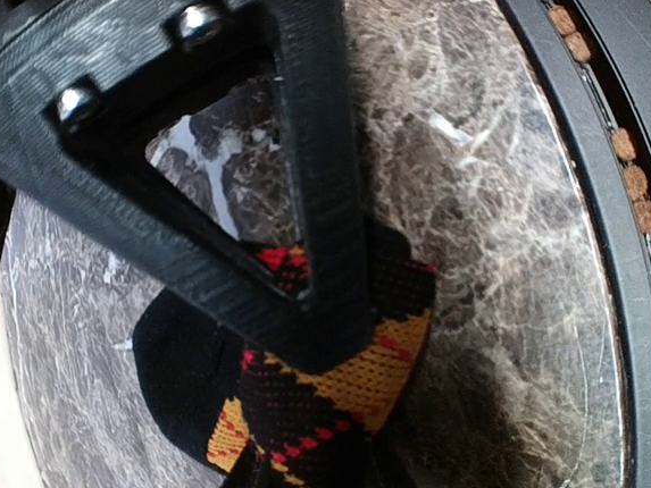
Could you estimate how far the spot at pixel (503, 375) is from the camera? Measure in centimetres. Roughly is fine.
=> Roughly 8 centimetres
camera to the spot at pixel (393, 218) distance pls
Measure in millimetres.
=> Roughly 95 millimetres
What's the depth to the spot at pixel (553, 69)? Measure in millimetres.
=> Roughly 76 millimetres
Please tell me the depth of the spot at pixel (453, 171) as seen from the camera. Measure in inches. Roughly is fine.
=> Roughly 3 inches
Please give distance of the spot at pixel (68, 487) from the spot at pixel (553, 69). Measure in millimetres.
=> Roughly 334 millimetres
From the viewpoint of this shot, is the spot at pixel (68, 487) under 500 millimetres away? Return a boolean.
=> True
